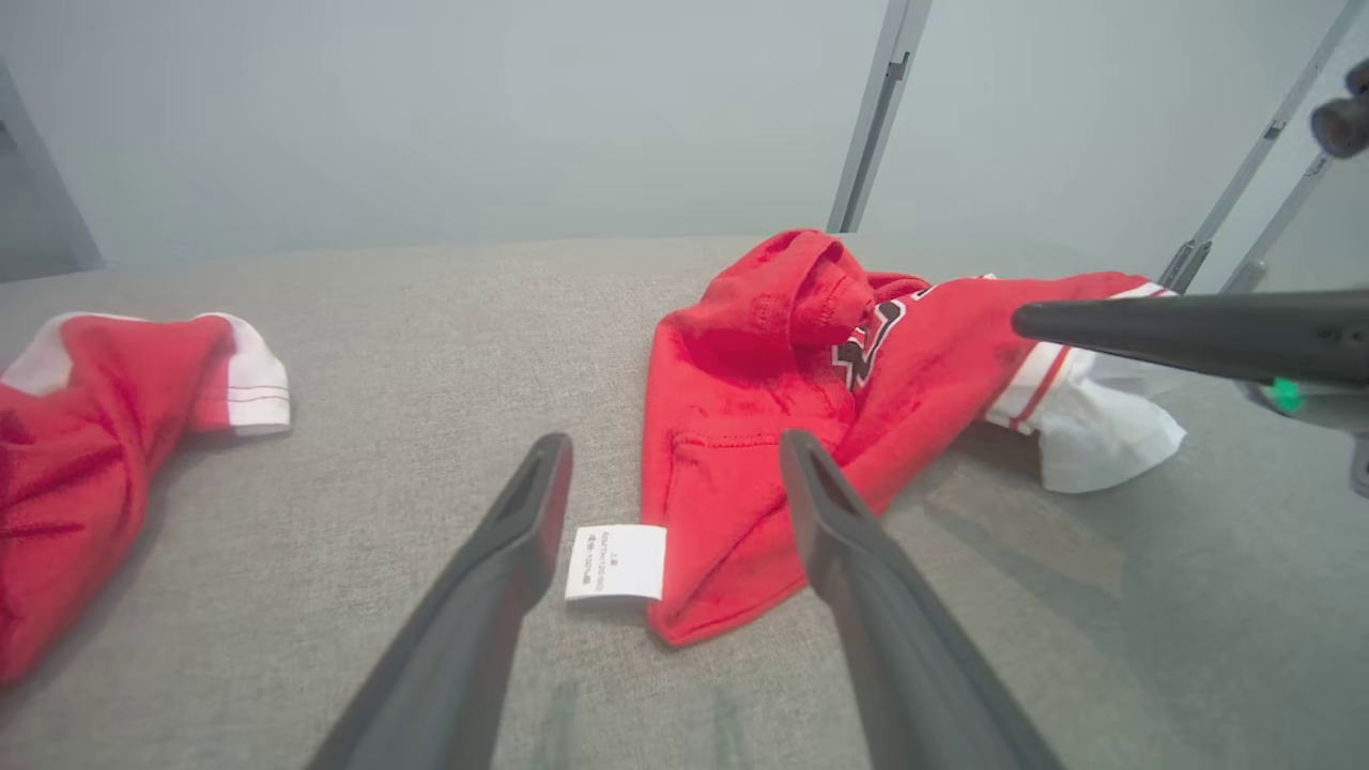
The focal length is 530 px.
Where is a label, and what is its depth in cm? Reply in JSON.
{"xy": [614, 561], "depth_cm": 17.3}
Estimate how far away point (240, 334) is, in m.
0.211
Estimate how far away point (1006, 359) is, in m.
0.214
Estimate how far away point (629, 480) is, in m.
0.212
